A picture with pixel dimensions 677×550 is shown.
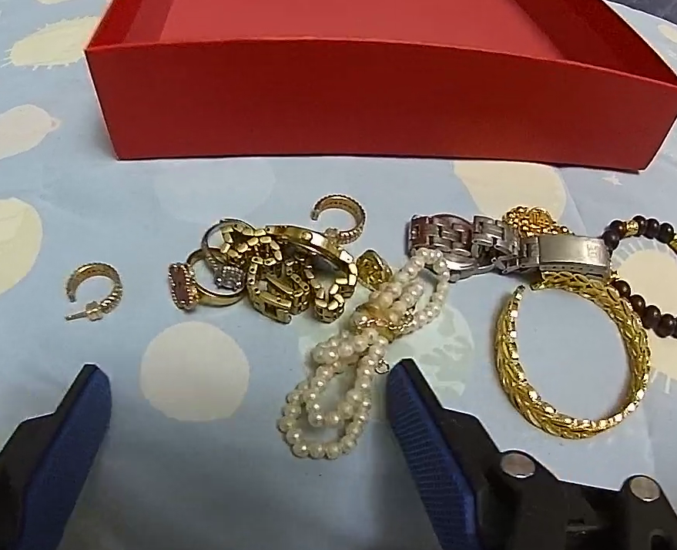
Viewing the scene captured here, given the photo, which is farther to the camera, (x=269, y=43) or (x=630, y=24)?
(x=630, y=24)

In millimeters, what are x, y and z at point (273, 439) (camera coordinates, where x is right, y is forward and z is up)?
(-16, 117, -42)

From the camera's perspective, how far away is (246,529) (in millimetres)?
104

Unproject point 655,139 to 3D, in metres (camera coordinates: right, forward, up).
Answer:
(0.147, 0.176, 0.057)

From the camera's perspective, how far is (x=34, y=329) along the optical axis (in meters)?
0.123

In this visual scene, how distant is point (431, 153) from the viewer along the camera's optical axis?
177 millimetres

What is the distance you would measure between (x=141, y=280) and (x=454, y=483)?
106 millimetres

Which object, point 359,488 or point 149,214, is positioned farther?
point 149,214

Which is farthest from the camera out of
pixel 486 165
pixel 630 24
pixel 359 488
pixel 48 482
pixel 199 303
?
pixel 630 24

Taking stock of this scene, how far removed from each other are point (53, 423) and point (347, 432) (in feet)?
0.233

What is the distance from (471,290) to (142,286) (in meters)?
0.103

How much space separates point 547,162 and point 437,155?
0.170 feet

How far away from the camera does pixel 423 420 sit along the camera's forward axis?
0.320 feet

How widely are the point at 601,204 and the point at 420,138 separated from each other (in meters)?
0.083

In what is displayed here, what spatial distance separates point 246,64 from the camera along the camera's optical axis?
0.135 metres

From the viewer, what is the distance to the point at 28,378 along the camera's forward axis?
11.5cm

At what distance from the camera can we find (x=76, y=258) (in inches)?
5.43

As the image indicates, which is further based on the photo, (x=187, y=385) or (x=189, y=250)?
(x=189, y=250)

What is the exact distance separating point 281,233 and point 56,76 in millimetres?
154

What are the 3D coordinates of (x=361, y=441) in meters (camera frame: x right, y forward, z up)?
(0.007, 0.119, -0.043)

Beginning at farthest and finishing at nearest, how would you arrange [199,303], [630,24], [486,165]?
[630,24], [486,165], [199,303]

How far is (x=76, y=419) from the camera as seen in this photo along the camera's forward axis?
87mm

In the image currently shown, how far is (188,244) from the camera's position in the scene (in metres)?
0.145
